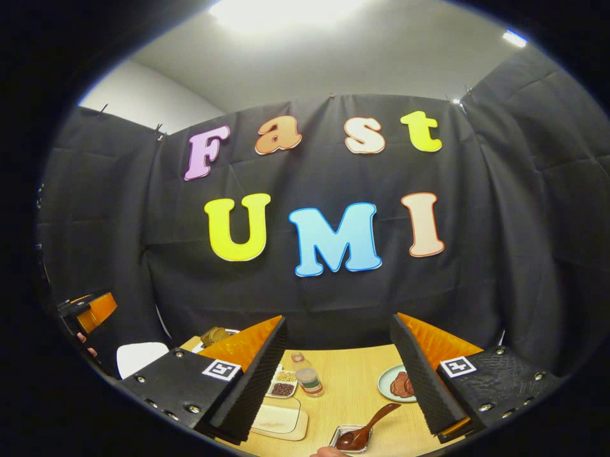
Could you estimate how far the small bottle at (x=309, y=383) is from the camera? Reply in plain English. 388 mm or so.
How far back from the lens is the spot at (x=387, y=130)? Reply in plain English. That's 837 mm.
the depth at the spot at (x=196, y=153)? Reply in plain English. Around 892 mm.
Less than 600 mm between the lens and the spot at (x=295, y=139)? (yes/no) no
